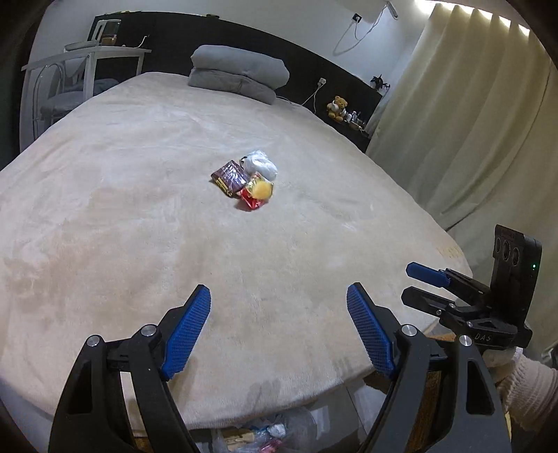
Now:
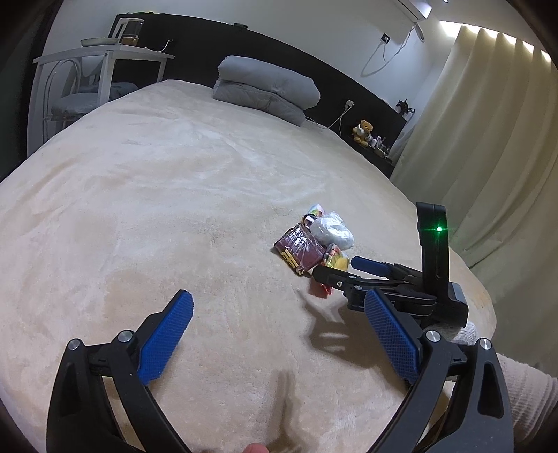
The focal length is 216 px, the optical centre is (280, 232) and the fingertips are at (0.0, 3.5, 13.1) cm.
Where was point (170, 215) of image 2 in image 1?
[138, 162]
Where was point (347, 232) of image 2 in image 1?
[269, 163]
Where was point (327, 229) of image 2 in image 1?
[252, 162]
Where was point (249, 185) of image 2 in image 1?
[201, 143]
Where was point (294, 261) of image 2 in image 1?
[224, 185]
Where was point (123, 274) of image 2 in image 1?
[104, 189]
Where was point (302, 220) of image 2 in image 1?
[239, 162]
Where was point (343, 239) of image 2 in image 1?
[266, 168]
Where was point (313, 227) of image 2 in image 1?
[245, 164]
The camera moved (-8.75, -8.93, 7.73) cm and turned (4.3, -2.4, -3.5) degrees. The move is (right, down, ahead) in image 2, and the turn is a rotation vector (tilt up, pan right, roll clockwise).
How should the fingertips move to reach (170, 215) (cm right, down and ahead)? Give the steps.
Match in image 1: (138, 162)
Lens distortion: too large to triangulate
Depth ≈ 23.0 cm
Right of the camera ≈ -13.0 cm
Down from the camera ≈ -2.0 cm
Offset = (right, down, depth) − fingertips = (-13.0, -2.0, 23.0) − (0.0, 3.5, 13.1) = (-13.0, -5.5, 9.9) cm
Is that point where the fingertips would close? no
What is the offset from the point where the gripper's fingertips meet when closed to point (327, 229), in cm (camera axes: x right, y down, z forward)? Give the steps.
Match in image 1: (252, 162)
Lens distortion: small
Corrected for the turn = (252, 162) rotated by (-4.3, 2.4, 3.5) degrees = (265, 179)
Shift in x = 265 − 327 = -62 px
Pixels from centre = 265 − 280 = -15 px
Depth = (focal length × move right − pixels from centre × move ahead) ÷ shift = (216 × (-8.75) − (-15) × 7.73) ÷ (-62) = (-1890 − (-115.95)) ÷ (-62) = -1774.05 ÷ (-62) = 28.6 cm
Right of the camera = (x − centre x) × depth ÷ focal length = (327 − 280) × 28.6 ÷ 216 = 6.2 cm
Down from the camera = (y − centre y) × depth ÷ focal length = (229 − 232) × 28.6 ÷ 216 = -0.4 cm
Offset = (right, down, depth) − fingertips = (6.2, -0.4, 28.6) − (0.0, 3.5, 13.1) = (6.2, -3.9, 15.5) cm
Is that point where the fingertips would close? no
